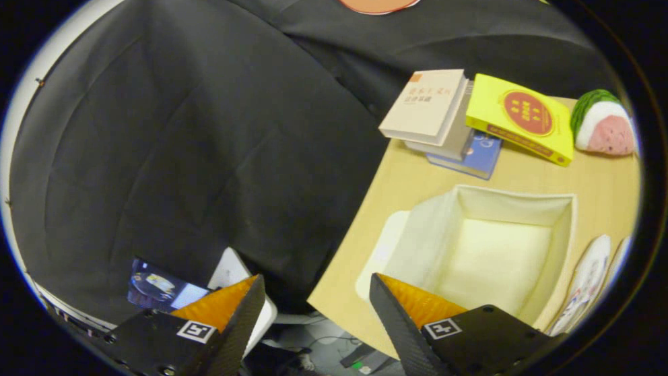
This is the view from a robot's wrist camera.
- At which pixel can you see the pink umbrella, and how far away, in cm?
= not in view
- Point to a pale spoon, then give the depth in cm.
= pale spoon not found
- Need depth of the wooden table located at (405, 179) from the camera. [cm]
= 54.9
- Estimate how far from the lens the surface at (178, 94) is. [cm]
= 52.9
